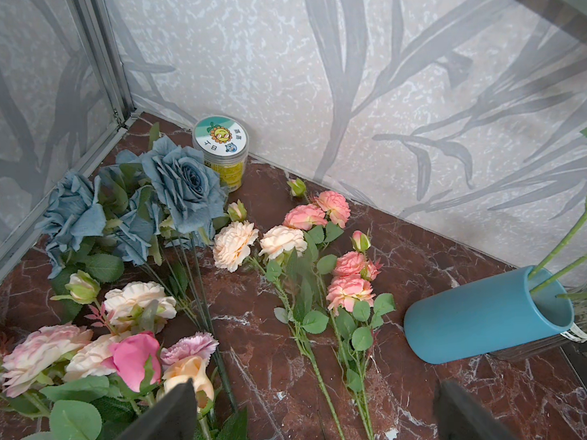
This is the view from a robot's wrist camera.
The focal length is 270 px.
Query: which direction should the robot hand go, and how much, to face the round sunflower-labelled jar @ column 220, row 146 straight on
Measure in mm. A rough figure will do. Reply in plain English.
Result: 143 millimetres left and 21 millimetres up, roughly.
Query: How far forward until the jaws are level with the round sunflower-labelled jar @ column 220, row 146 in mm? A rough figure will do. Reply in plain English.
Result: Close to 369 millimetres.
